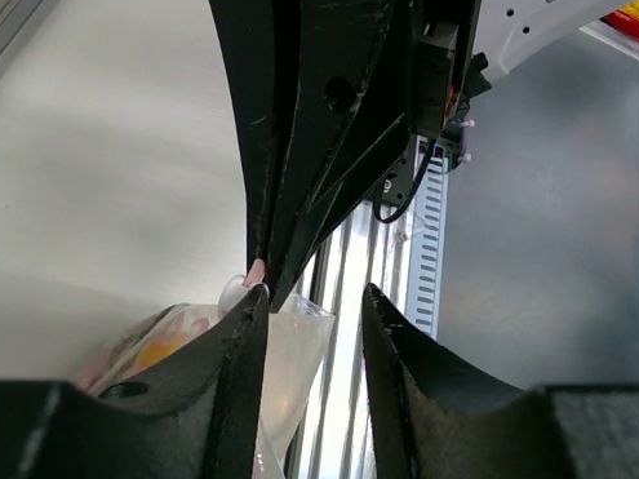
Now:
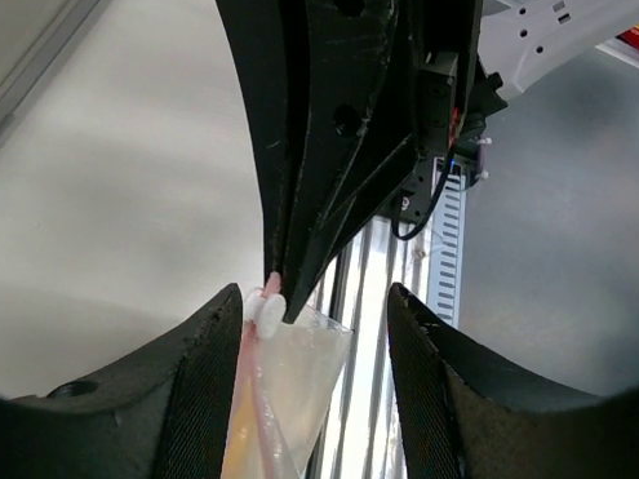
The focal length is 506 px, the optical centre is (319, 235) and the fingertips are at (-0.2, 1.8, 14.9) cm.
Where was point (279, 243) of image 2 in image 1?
[264, 227]
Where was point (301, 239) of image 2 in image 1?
[288, 224]
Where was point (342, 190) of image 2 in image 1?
[332, 171]
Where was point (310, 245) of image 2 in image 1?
[297, 231]
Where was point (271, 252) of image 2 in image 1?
[255, 237]
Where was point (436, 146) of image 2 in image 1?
[430, 126]
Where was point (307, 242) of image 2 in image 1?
[294, 227]
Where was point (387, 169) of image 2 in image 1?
[379, 150]
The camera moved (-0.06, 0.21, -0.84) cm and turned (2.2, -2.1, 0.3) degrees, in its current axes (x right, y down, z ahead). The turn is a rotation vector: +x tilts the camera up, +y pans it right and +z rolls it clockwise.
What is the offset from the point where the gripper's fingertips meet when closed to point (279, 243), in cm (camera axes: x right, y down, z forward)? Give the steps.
Same point in image 1: (264, 227)
Lens distortion: small
Without the rotation = (264, 227) rotated by (-2.2, 2.1, -0.3) degrees = (283, 247)
Disparity in x = 283 − 279 = 4 px, too small to triangulate
Estimated depth ≈ 16.7 cm
Right of the camera = (x − centre x) × depth / focal length = (279 − 319) × 16.7 / 506 = -1.3 cm
Down from the camera = (y − centre y) × depth / focal length = (243 − 235) × 16.7 / 506 = 0.3 cm
Offset = (right, down, depth) − fingertips = (-1.3, 0.3, 16.7) − (-0.2, 1.8, 14.9) = (-1.1, -1.5, 1.8) cm
Between the fingers? no
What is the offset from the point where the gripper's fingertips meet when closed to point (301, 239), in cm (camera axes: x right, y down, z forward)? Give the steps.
Same point in image 1: (288, 224)
Lens distortion: small
Without the rotation = (288, 224) rotated by (-2.2, 2.1, -0.3) degrees = (307, 244)
Disparity in x = 307 − 301 = 6 px, too small to triangulate
Estimated depth ≈ 16.1 cm
Right of the camera = (x − centre x) × depth / focal length = (301 − 319) × 16.1 / 506 = -0.6 cm
Down from the camera = (y − centre y) × depth / focal length = (239 − 235) × 16.1 / 506 = 0.1 cm
Offset = (right, down, depth) − fingertips = (-0.6, 0.1, 16.1) − (-0.2, 1.8, 14.9) = (-0.4, -1.7, 1.2) cm
Between the fingers? no
